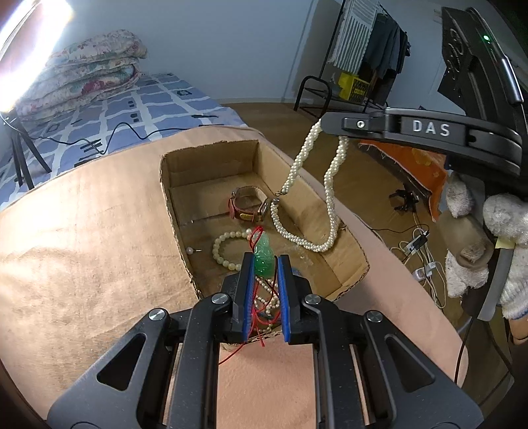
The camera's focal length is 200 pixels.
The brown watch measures 5.4 cm across.
